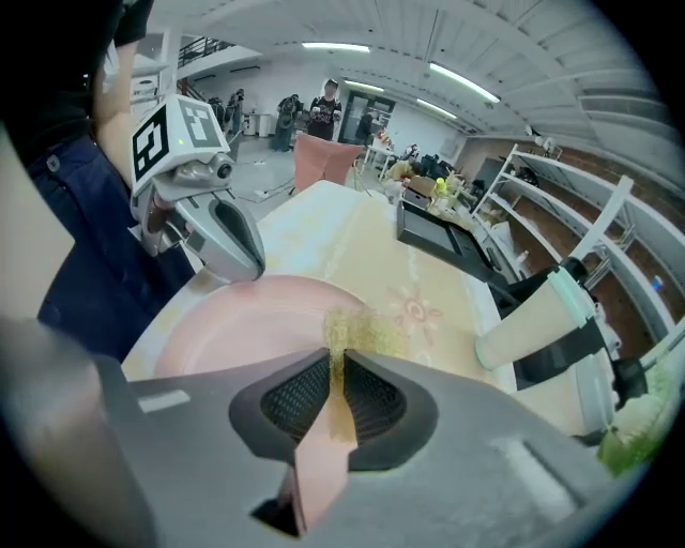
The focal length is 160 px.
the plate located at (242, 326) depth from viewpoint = 6.3 inches
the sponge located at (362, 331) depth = 4.5 inches
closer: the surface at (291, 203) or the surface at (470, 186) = the surface at (291, 203)
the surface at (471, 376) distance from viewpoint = 7.3 inches
